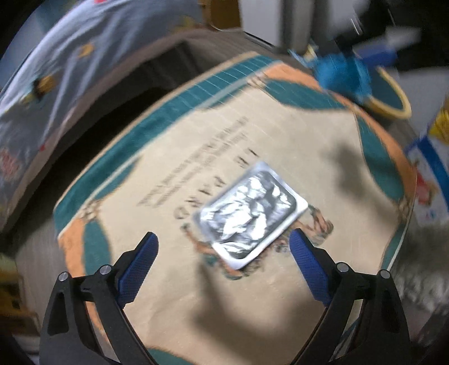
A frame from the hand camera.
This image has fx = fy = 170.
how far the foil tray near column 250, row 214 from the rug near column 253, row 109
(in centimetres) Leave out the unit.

14.4

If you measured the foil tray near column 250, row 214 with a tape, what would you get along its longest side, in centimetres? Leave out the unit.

9.7

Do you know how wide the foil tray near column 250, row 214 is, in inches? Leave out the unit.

2.7

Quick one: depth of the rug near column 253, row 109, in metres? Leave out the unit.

0.217

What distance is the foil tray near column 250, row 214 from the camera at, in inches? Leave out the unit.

6.2

